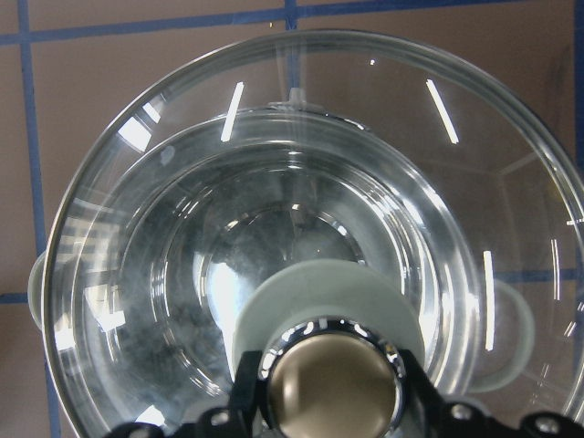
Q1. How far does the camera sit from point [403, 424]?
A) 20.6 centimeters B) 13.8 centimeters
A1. B) 13.8 centimeters

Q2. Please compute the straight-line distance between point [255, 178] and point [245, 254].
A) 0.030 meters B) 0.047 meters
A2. B) 0.047 meters

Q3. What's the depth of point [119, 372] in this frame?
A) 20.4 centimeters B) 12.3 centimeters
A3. A) 20.4 centimeters

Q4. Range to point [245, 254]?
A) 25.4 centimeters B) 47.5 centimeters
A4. A) 25.4 centimeters

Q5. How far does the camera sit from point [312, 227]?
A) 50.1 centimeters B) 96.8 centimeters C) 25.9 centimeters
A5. C) 25.9 centimeters

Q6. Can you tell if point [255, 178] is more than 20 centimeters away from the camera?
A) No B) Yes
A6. B) Yes

